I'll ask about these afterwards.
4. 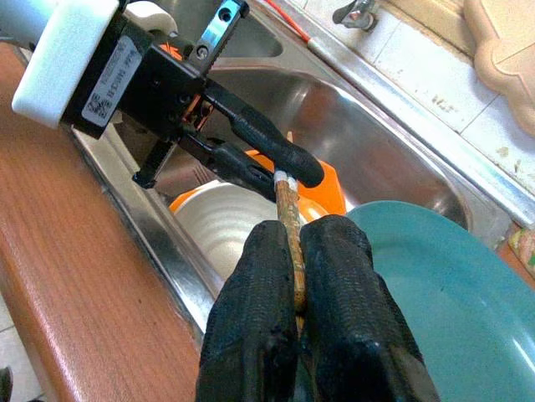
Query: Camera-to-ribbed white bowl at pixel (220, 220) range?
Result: The camera is separated from the ribbed white bowl at pixel (220, 220) by 379 millimetres.
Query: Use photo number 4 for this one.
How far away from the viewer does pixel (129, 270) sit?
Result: In camera coordinates, pixel (129, 270) has a depth of 211 millimetres.
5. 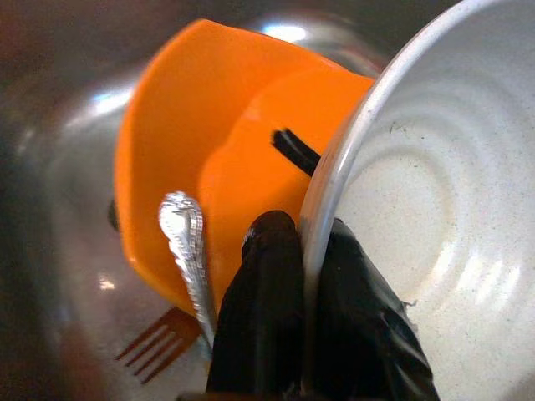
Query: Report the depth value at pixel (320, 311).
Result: The depth of pixel (320, 311) is 65 millimetres.
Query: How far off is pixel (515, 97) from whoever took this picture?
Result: The z-distance from the camera to pixel (515, 97) is 122 millimetres.
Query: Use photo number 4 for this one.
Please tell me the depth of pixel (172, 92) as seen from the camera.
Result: The z-distance from the camera to pixel (172, 92) is 160 millimetres.
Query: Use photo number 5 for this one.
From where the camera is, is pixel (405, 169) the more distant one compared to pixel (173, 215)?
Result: No.
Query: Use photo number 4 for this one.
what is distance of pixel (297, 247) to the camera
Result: Pixel (297, 247) lies at roughly 93 millimetres from the camera.
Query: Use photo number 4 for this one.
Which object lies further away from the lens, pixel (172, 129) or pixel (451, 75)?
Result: Of pixel (172, 129) and pixel (451, 75), the camera is farther from pixel (451, 75).
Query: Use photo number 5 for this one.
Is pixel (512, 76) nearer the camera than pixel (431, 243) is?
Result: Yes.
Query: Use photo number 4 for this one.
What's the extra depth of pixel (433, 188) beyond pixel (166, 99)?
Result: The extra depth of pixel (433, 188) over pixel (166, 99) is 281 millimetres.
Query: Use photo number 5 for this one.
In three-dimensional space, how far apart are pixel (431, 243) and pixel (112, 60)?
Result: Going straight from pixel (431, 243) to pixel (112, 60) covers 246 millimetres.
